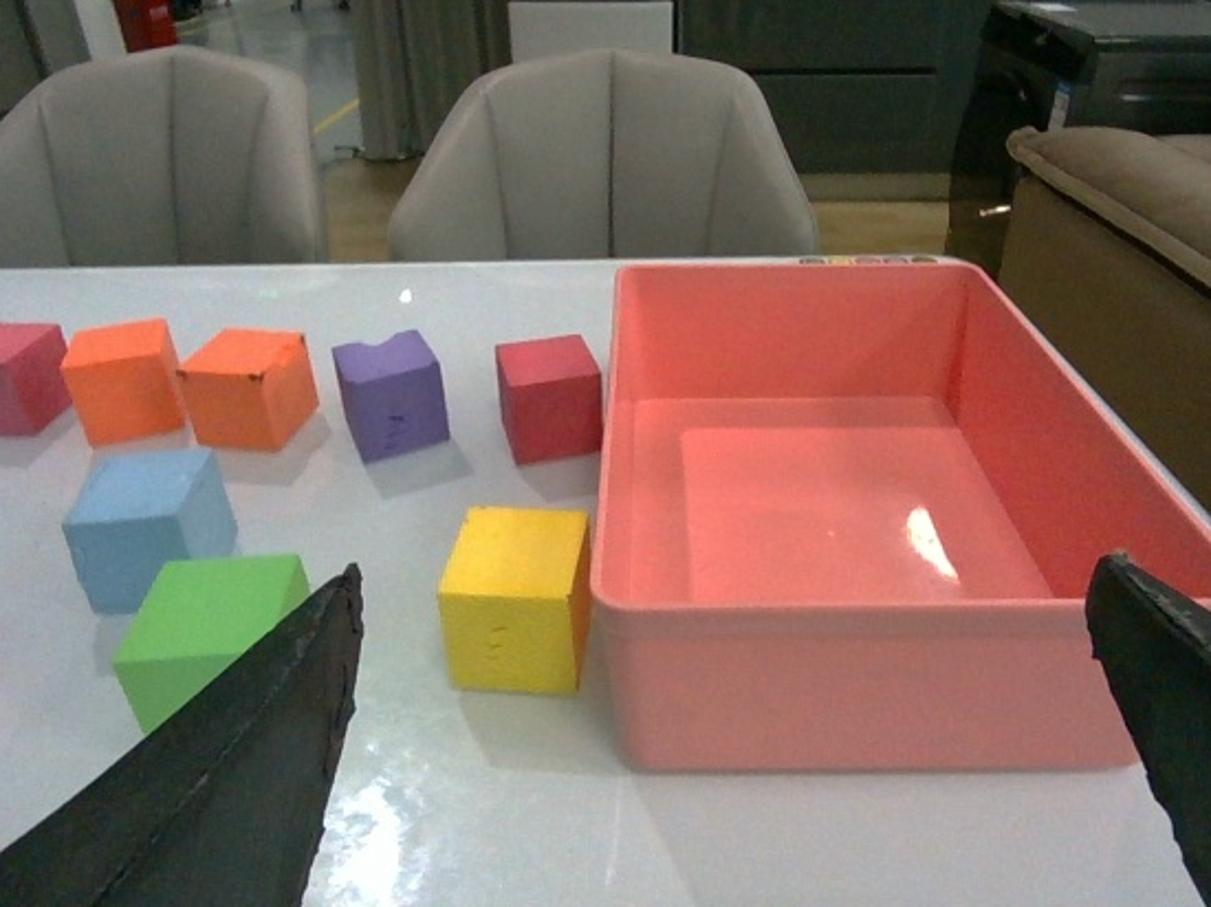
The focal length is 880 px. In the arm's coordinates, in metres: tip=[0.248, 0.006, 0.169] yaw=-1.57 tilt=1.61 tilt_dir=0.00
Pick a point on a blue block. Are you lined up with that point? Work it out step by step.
Blue block: pixel (148, 509)
Going straight down, the gripper lands: below the image
Offset right in the image ≈ -0.248 m
Offset up in the image ≈ 0.279 m
Image right, in the arm's axes = (cos(yaw), sin(yaw)) = (cos(-1.57), sin(-1.57)) = (0.001, -1.000)
Image up, in the arm's axes = (-sin(yaw), cos(yaw)) = (1.000, 0.001)
Move = offset right * image right + offset up * image up = -0.248 * (0.001, -1.000) + 0.279 * (1.000, 0.001) = (0.279, 0.248) m
Target = tip + move = (0.248, 0.006) + (0.279, 0.248) = (0.527, 0.254) m
Length of the move = sqrt(0.279^2 + 0.248^2) = 0.373 m
Lined up (within 0.02 m)? 0.373 >= 0.02, so no
